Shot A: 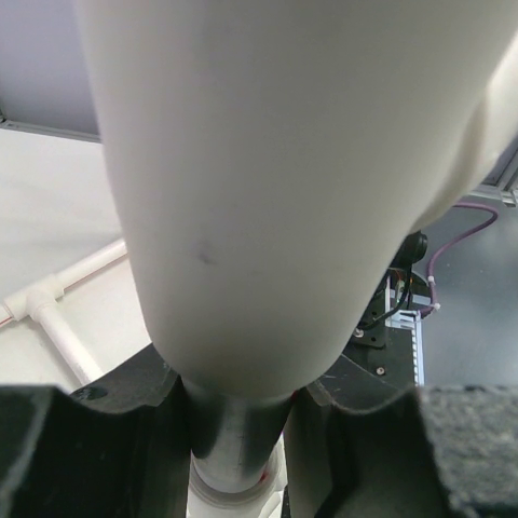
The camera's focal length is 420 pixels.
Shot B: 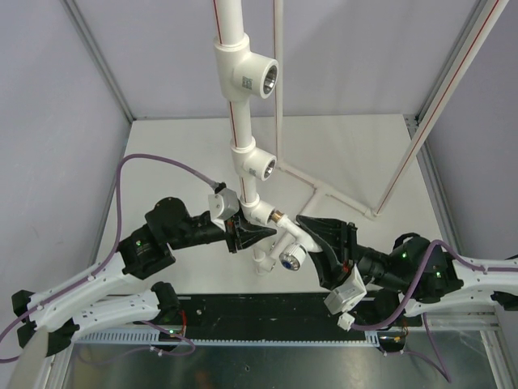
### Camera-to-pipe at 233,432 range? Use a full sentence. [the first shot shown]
The pipe at 233,432 sits 9.9 cm from the camera.

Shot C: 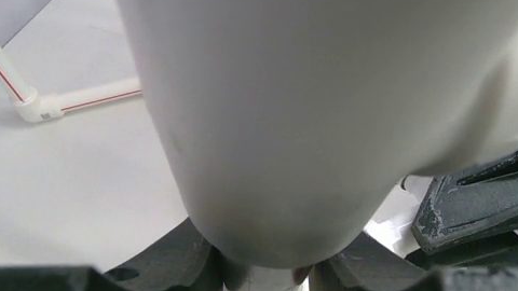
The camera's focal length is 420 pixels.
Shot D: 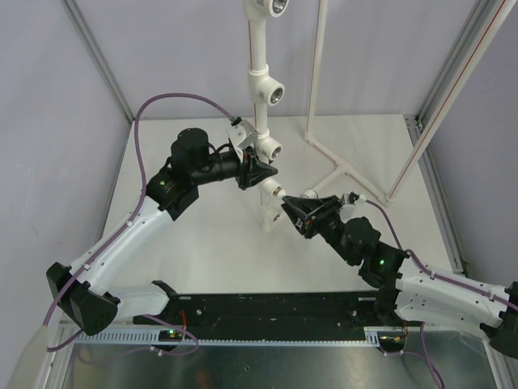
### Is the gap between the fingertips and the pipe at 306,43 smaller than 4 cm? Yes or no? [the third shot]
no

